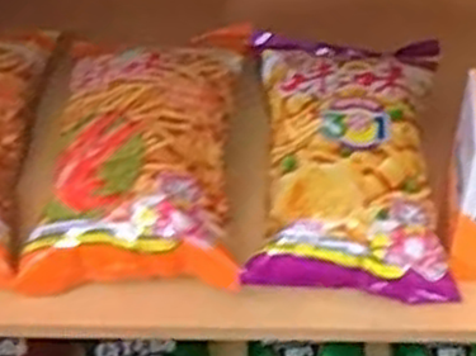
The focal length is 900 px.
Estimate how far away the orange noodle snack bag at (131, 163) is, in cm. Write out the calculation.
Endpoints: (131, 47), (131, 282)
Physical span ≈ 16.6 cm
Span in the image = 282 − 47 = 235 px
Distance = focal length × physical span / span in the image = 900 × 16.6 / 235 = 63.6 cm
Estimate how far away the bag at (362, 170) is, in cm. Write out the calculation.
Endpoints: (345, 46), (345, 290)
Physical span ≈ 17.3 cm
Span in the image = 290 − 46 = 244 px
Distance = focal length × physical span / span in the image = 900 × 17.3 / 244 = 63.8 cm
